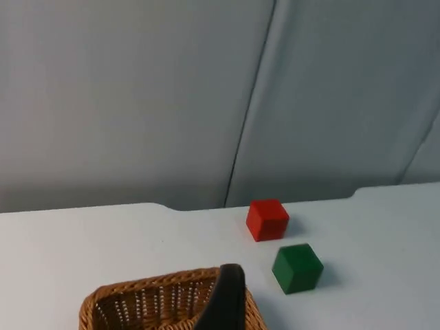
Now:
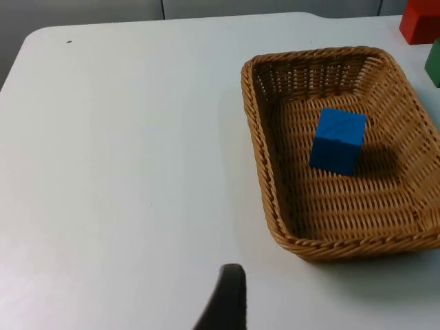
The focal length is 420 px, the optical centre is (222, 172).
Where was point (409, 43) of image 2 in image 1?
[256, 240]
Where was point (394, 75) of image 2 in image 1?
[245, 305]
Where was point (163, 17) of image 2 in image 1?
out of view
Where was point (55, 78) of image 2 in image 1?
out of view
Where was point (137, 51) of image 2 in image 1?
out of view
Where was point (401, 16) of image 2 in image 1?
[247, 210]
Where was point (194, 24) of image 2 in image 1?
[28, 220]
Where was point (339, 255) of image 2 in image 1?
out of view
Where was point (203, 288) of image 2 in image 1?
out of view
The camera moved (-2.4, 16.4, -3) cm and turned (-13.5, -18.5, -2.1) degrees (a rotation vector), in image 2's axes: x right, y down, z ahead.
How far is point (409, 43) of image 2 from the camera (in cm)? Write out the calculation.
Same point in image 1: (256, 240)
Lens distortion: small
With the camera's turn undone = (256, 240) rotated by (13.5, 18.5, 2.1) degrees = (400, 145)
Disparity in y = 145 - 43 = 102 px
Pixels from centre = 145 - 172 = -27 px
Depth = (focal length * move down - pixels from centre * move ahead) / disparity = (420 * 16.4 - (-27) * (-3)) / 102 = (6888 - 81) / 102 = 6807 / 102 = 66.7 cm
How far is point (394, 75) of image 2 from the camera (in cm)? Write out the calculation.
Same point in image 1: (245, 305)
Lens distortion: small
With the camera's turn undone = (245, 305) rotated by (13.5, 18.5, 2.1) degrees = (381, 210)
Disparity in y = 210 - 75 = 135 px
Pixels from centre = 210 - 172 = 38 px
Depth = (focal length * move down - pixels from centre * move ahead) / disparity = (420 * 16.4 - 38 * (-3)) / 135 = (6888 - (-114)) / 135 = 7002 / 135 = 51.9 cm
